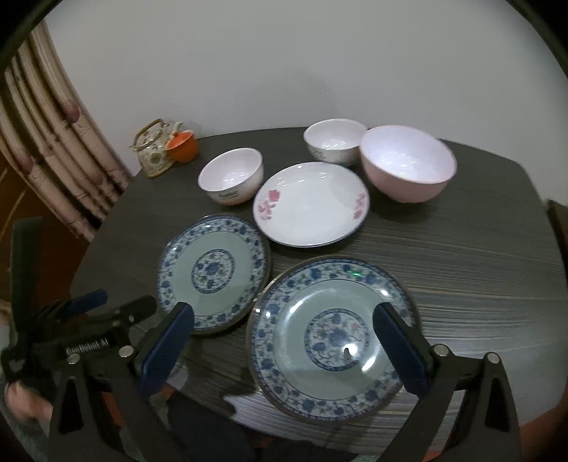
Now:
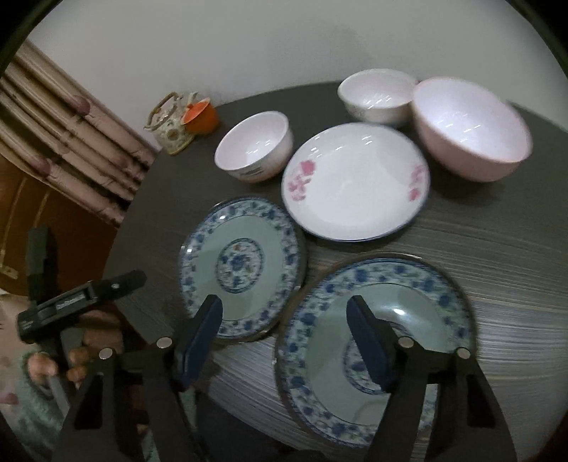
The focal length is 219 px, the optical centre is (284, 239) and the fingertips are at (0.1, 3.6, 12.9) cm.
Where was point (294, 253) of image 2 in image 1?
[261, 258]
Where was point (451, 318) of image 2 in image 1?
[393, 303]
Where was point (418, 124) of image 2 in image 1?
[364, 161]
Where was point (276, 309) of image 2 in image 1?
[246, 302]
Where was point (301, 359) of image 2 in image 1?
[269, 343]
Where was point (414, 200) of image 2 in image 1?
[357, 218]
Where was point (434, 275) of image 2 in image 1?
[375, 270]
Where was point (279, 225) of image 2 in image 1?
[249, 238]
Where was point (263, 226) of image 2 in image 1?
[235, 239]
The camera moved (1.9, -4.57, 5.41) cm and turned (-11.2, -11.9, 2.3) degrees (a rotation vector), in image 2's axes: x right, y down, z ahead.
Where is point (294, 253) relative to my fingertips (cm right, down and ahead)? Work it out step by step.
Match in image 1: (261, 258)
Lens distortion: small
With the camera's turn undone = (261, 258) rotated by (11.2, 11.9, -2.3) degrees = (307, 215)
Disparity in y = 215 - 253 = -38 px
Pixels from centre = 215 - 239 = -24 px
Depth = (focal length * move down - pixels from centre * move ahead) / disparity = (219 * (-4.57) - (-24) * 5.41) / (-38) = (-1000.83 - (-129.84)) / (-38) = -870.99 / (-38) = 22.9 cm
Right of the camera = (x - centre x) * depth / focal length = (294 - 284) * 22.9 / 219 = 1.0 cm
Down from the camera = (y - centre y) * depth / focal length = (253 - 239) * 22.9 / 219 = 1.5 cm
From the fingertips = (right, down, depth) - fingertips = (1.0, 1.5, 22.9) - (0.1, 3.6, 12.9) = (0.9, -2.1, 10.0) cm
Between the fingers? no
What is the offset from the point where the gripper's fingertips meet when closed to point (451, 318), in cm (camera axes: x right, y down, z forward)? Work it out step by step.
Match in image 1: (393, 303)
Lens distortion: too large to triangulate
Estimated depth: about 14.2 cm
Right of the camera: about 14.7 cm
Down from the camera: about 7.0 cm
From the fingertips = (right, down, depth) - fingertips = (14.7, 7.0, 14.2) - (0.1, 3.6, 12.9) = (14.6, 3.4, 1.3) cm
Between the fingers? no
